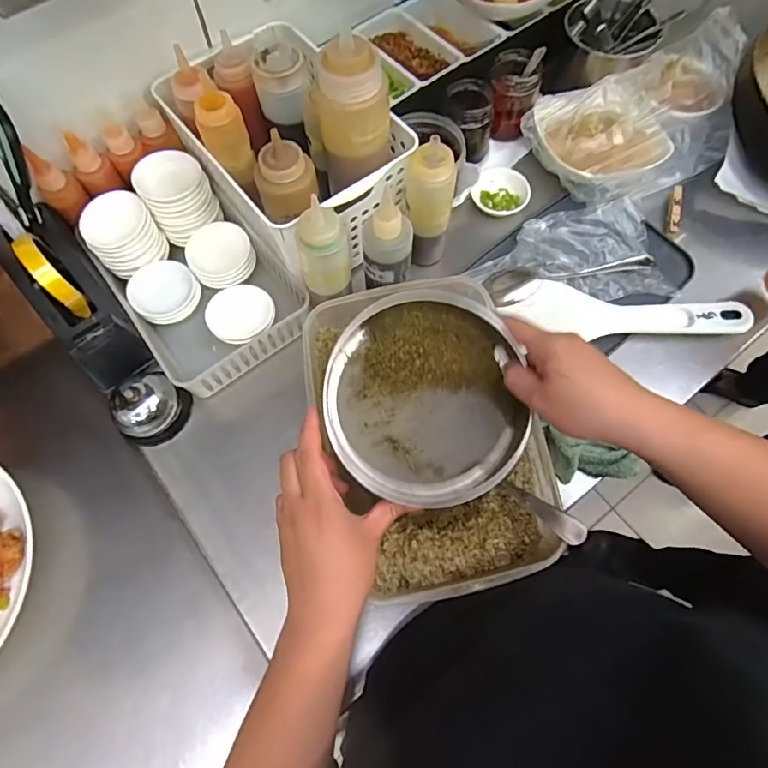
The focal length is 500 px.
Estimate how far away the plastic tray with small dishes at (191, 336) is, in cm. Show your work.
Endpoints: (81, 234), (185, 389)
True span ≈ 20.9 cm
Span in pixels = √((185 − 81)² + (389 − 234)²) = 187 px
Depth = focal length × true span ÷ span in pixels = 500 × 20.9 ÷ 187 = 55.9 cm
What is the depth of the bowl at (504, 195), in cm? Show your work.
Endpoints: (470, 192), (531, 192)
True span ≈ 7.8 cm
Span in pixels = 531 − 470 = 61 px
Depth = focal length × true span ÷ span in pixels = 500 × 7.8 ÷ 61 = 63.9 cm
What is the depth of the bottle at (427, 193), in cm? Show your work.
Endpoints: (431, 137), (431, 265)
True span ≈ 13.9 cm
Span in pixels = 265 − 137 = 128 px
Depth = focal length × true span ÷ span in pixels = 500 × 13.9 ÷ 128 = 54.3 cm
